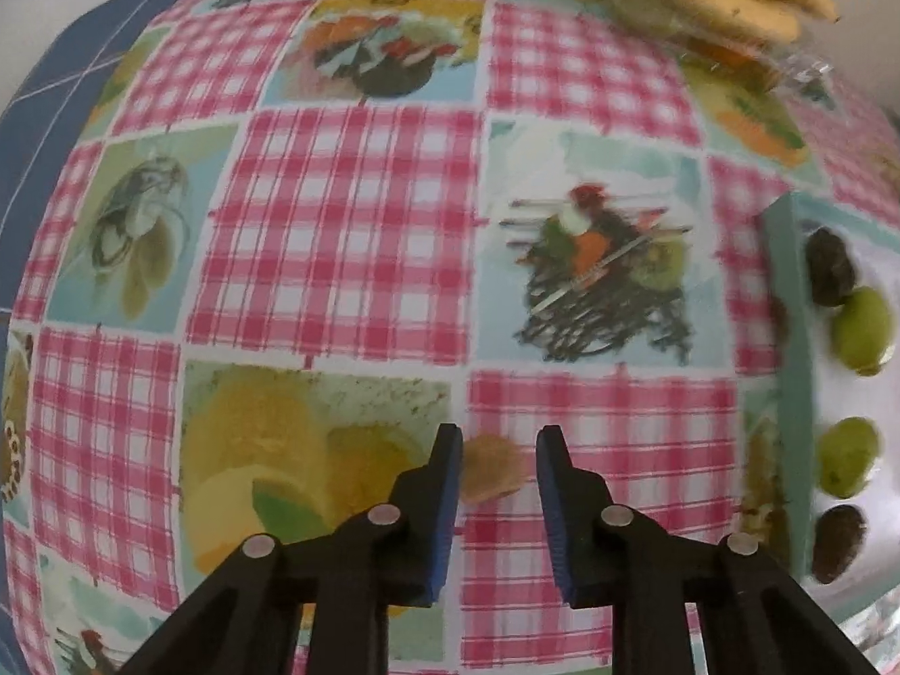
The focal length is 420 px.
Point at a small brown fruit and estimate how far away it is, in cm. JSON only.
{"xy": [491, 467], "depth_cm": 14.5}
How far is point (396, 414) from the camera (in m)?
0.15
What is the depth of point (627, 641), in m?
0.05
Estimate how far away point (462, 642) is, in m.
0.13
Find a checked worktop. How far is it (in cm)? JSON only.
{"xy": [351, 228], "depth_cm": 16.4}
